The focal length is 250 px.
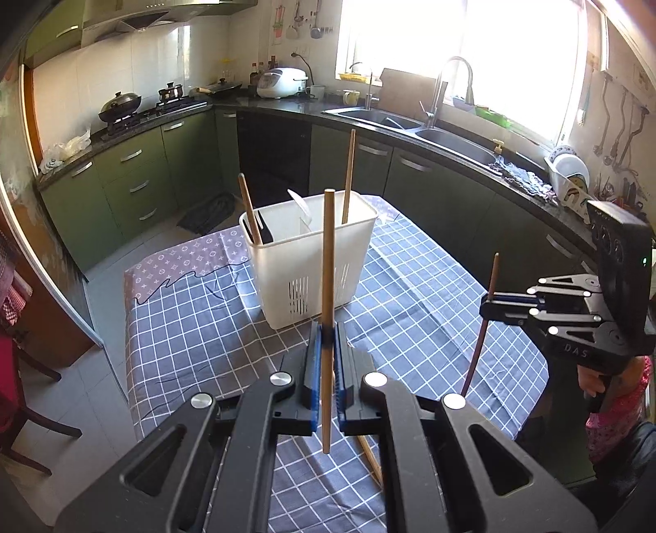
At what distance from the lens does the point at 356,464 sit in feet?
0.718

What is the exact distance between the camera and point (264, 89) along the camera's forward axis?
1266 mm

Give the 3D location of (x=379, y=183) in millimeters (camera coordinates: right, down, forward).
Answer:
(214, -344, 964)

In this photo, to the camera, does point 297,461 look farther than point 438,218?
No

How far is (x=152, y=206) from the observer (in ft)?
4.531

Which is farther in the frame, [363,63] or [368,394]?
[363,63]

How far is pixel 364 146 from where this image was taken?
2.938 feet

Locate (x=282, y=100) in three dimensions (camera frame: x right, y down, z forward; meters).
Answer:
(-0.262, -1.011, 1.261)

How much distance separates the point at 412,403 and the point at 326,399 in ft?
0.255

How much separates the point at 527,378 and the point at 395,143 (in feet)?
2.717

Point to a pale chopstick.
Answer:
(327, 263)

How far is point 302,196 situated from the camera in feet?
4.304

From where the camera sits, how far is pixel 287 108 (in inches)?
41.95

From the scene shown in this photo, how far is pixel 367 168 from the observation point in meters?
0.956

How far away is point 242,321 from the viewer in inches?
13.49

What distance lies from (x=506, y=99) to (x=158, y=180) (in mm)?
2130

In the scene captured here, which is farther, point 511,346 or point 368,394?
point 511,346

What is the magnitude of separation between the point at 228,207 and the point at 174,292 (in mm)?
1565
